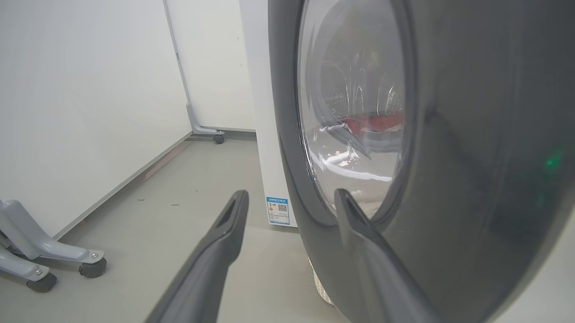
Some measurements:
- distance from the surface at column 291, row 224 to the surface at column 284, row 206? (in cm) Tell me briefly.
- They're about 5.9 cm apart.
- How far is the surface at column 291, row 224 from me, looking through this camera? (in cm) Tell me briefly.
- The surface at column 291, row 224 sits about 62.7 cm away.
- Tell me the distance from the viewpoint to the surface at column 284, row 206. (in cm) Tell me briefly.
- About 61.0 cm from the camera.
